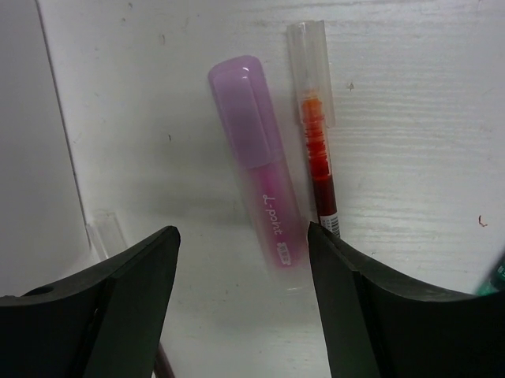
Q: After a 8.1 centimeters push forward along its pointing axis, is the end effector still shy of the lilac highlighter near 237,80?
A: No.
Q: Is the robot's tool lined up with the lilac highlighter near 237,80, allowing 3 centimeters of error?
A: No.
